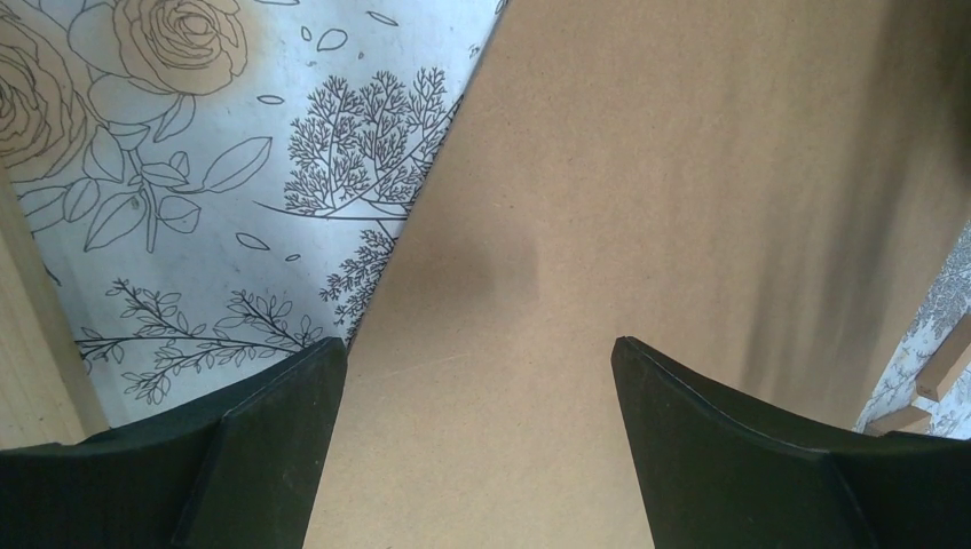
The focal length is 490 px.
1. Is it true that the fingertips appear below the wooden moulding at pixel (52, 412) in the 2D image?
No.
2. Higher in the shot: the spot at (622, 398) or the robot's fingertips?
The robot's fingertips are higher in the shot.
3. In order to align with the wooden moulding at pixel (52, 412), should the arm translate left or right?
From what I can see, left.
